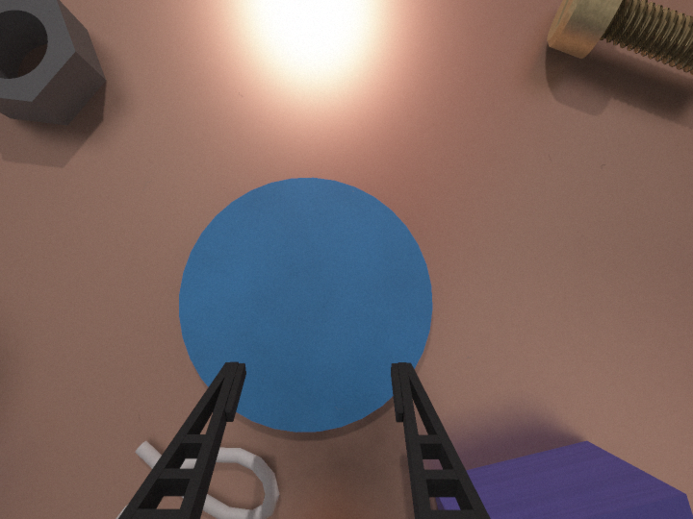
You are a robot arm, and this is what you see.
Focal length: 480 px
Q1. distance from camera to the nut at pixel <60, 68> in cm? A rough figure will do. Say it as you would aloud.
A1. Sixteen centimetres

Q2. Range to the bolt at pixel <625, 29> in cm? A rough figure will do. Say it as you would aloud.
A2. Sixteen centimetres

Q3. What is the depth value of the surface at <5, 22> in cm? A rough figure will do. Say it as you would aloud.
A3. Seventeen centimetres

